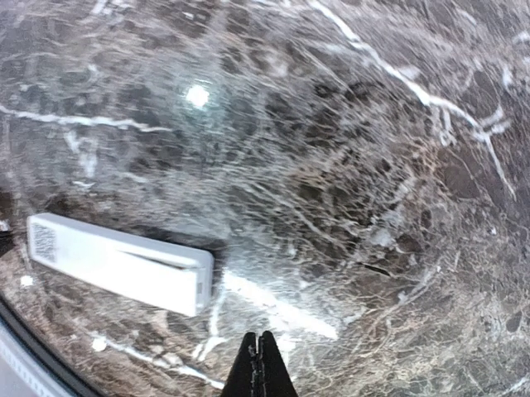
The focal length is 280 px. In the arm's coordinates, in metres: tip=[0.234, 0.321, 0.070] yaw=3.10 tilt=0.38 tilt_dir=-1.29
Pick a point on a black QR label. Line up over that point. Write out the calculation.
Black QR label: pixel (43, 235)
Spot straight below the gripper: (273, 279)
Offset right in the image ≈ -0.163 m
Offset up in the image ≈ 0.021 m
Image right, in the arm's axes = (cos(yaw), sin(yaw)) = (cos(3.10), sin(3.10)) = (-0.999, 0.042)
Image up, in the arm's axes = (-sin(yaw), cos(yaw)) = (-0.042, -0.999)
Move = offset right * image right + offset up * image up = -0.163 * (-0.999, 0.042) + 0.021 * (-0.042, -0.999) = (0.162, -0.028) m
Goal = tip + move = (0.234, 0.321) + (0.162, -0.028) = (0.396, 0.293) m
Distance to move = sqrt(0.162^2 + (-0.028)^2) = 0.164 m
Already lined up (within 0.02 m)? 0.164 >= 0.02, so no
